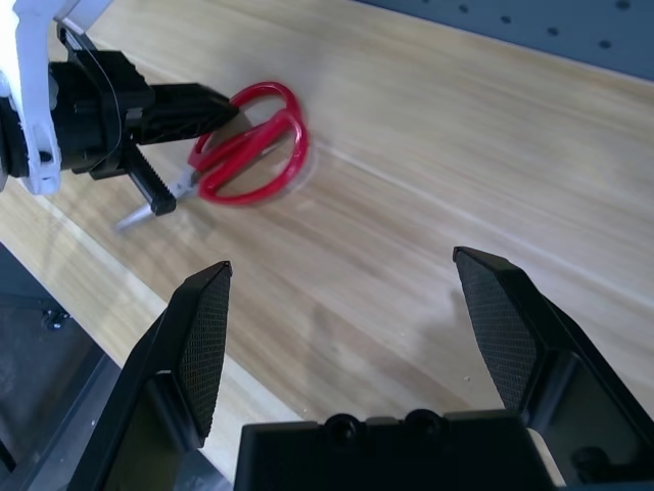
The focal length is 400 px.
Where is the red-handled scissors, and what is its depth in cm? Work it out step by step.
Pixel: (217, 166)
Opposite edges: (210, 201), (295, 99)
Size in pixels = √((295 − 210)² + (201 − 99)²) = 133 px
Actual size ≈ 9.2 cm
Distance = focal length × actual size / size in pixels = 400 × 9.2 / 133 = 27.7 cm
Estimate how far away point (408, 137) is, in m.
0.245
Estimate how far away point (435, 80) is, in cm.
24.9
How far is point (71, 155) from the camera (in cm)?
22.5
